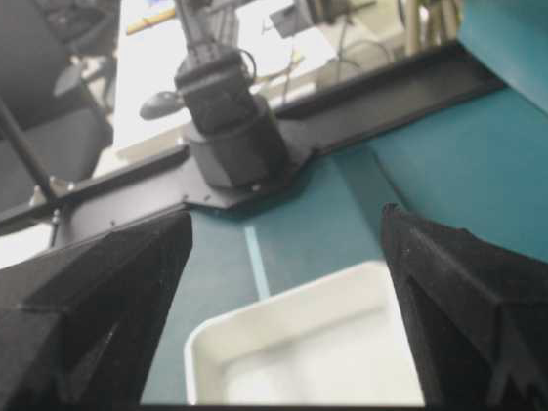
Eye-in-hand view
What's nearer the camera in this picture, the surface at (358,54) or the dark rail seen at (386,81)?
the dark rail seen at (386,81)
